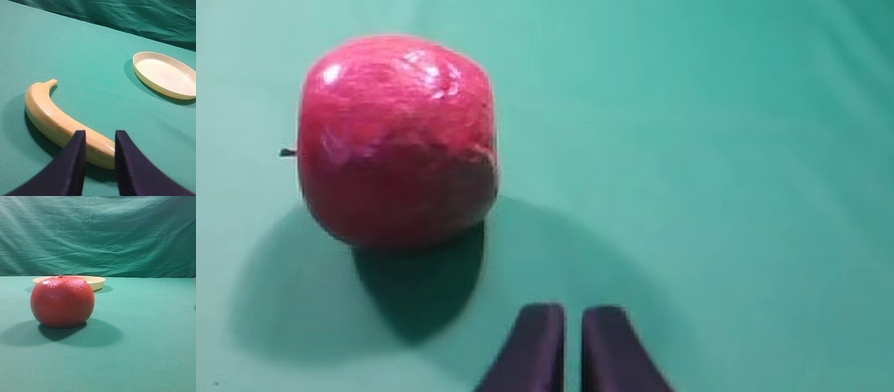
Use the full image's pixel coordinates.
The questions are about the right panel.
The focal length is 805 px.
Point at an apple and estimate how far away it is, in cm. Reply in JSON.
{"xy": [394, 143], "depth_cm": 26.8}
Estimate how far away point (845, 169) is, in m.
0.377
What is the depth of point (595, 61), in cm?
43.4
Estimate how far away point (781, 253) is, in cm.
33.0
